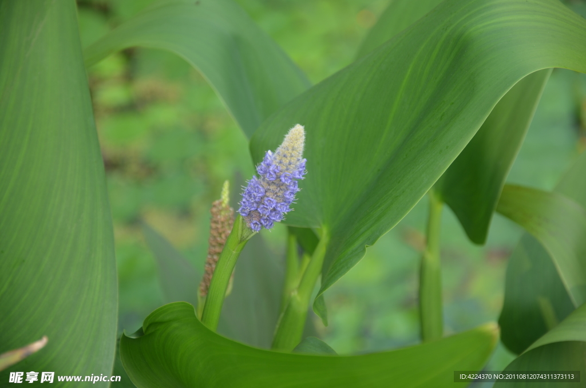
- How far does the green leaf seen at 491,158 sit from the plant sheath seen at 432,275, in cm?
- 12.9 cm
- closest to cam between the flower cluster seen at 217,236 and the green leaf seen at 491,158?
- the flower cluster
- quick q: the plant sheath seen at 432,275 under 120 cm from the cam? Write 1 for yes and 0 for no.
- 1
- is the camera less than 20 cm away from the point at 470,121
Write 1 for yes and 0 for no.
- 0
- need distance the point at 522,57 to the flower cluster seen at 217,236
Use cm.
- 24.3 cm
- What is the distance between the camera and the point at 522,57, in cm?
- 37.0 cm
